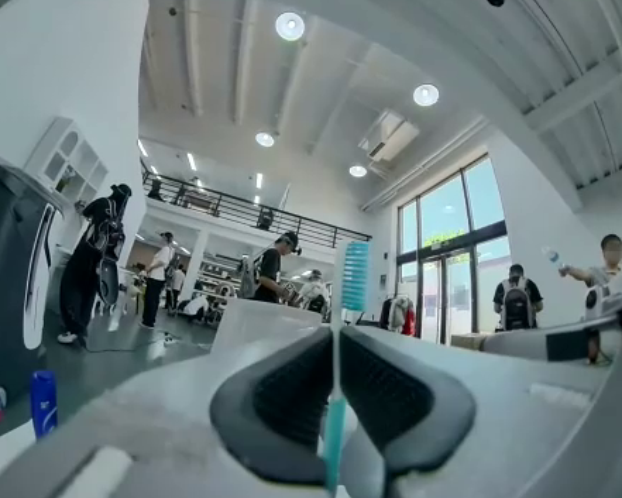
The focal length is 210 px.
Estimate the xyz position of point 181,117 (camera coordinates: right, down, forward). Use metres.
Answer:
(-4.405, -4.181, 5.720)

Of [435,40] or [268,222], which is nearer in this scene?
[435,40]

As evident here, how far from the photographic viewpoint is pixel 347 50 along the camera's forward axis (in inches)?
129.01

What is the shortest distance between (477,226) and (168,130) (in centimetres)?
899.7

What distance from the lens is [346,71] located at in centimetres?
377.4

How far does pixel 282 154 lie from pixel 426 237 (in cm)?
508.5

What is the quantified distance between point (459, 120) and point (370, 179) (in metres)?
3.596

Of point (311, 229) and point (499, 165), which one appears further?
point (311, 229)

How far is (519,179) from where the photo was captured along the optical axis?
8.202 ft

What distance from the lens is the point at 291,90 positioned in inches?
179.04

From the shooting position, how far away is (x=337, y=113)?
15.813 ft

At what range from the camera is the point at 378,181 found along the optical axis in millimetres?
6496

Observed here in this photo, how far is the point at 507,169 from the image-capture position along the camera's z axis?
2732 millimetres

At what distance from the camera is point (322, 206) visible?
22.024ft

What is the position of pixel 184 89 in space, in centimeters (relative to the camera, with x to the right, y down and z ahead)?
(-389.4, -456.1, 481.5)

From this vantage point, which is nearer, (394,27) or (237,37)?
(394,27)

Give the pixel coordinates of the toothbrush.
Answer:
[337, 394]

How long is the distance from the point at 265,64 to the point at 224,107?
2.173 meters
